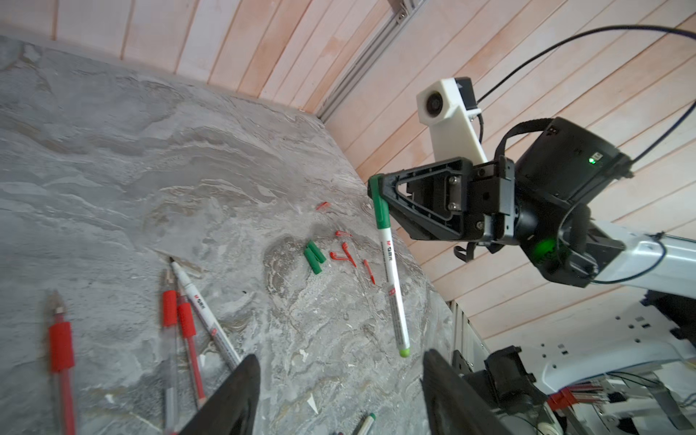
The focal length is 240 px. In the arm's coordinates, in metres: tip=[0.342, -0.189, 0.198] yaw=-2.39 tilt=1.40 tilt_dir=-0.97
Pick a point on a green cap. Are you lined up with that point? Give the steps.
Green cap: pixel (380, 204)
Spot straight below the gripper: below the image
Error right in the image ≈ 0.026 m
Error up in the image ≈ 0.107 m
Image right, in the arm's axes = (cos(yaw), sin(yaw)) = (cos(-2.39), sin(-2.39)) = (-0.731, -0.683)
Image up, in the arm's axes = (-sin(yaw), cos(yaw)) = (0.683, -0.731)
Move = error right * image right + error up * image up = 0.026 * (-0.731, -0.683) + 0.107 * (0.683, -0.731) = (0.054, -0.096) m
Target = tip + move = (0.342, -0.189) + (0.054, -0.096) = (0.396, -0.285) m
Distance to move = sqrt(0.054^2 + (-0.096)^2) = 0.110 m
Lined up (within 0.02 m)? 0.110 >= 0.02, so no
